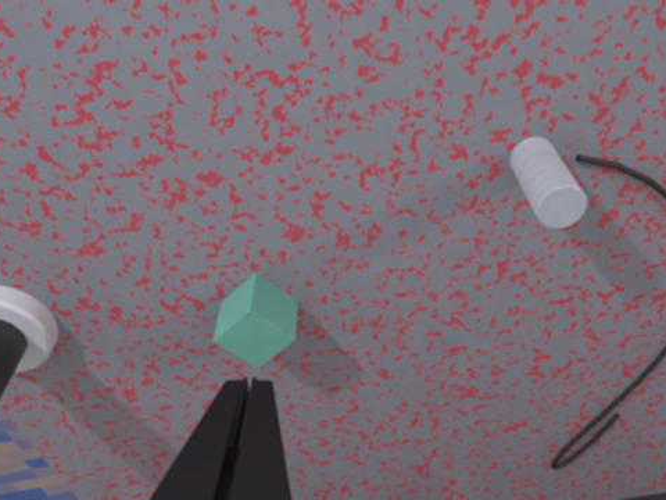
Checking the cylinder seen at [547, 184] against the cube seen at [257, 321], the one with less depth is the cylinder.
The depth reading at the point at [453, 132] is 44.5 cm.
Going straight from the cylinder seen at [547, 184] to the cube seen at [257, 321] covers 24.6 cm.
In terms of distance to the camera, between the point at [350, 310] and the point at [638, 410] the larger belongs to the point at [638, 410].
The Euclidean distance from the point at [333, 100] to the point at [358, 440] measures 39.5 cm.
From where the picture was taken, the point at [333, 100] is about 43.0 cm away.
